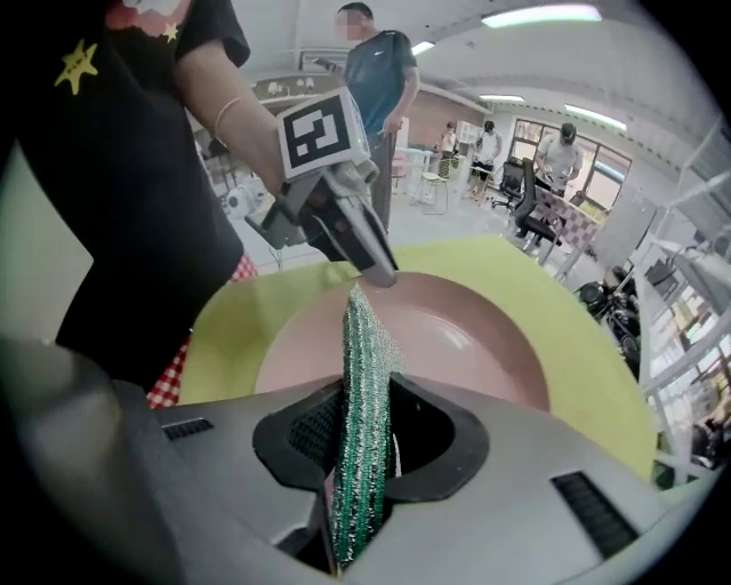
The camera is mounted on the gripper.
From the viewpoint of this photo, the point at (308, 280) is 230 millimeters away.
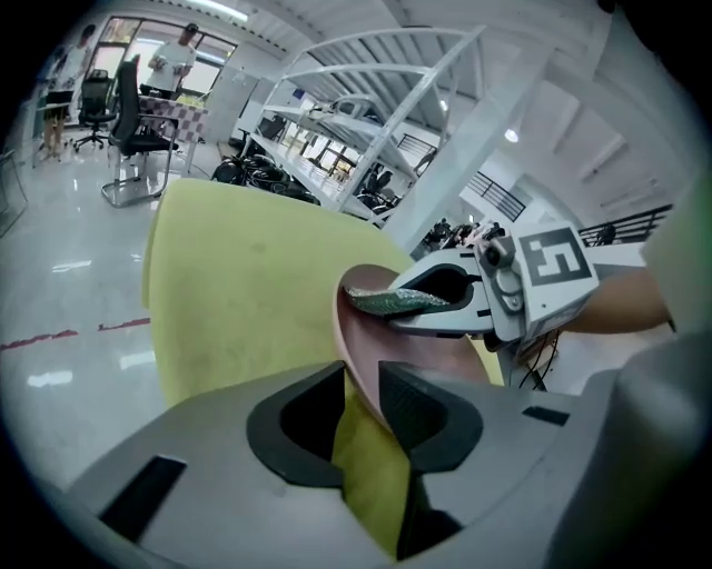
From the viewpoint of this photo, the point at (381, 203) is 1600 millimeters away.
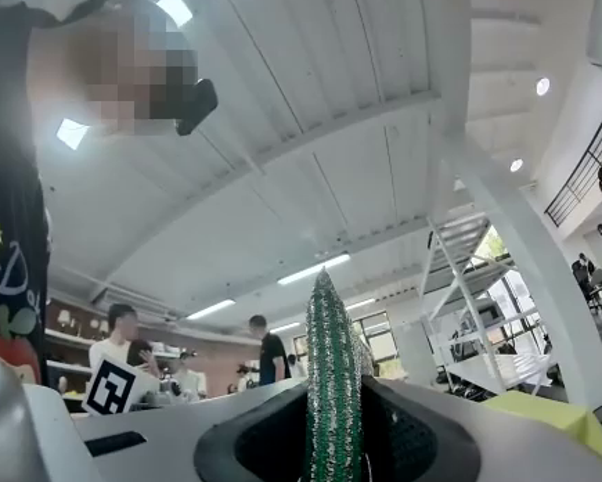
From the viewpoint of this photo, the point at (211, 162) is 2003 millimeters away.
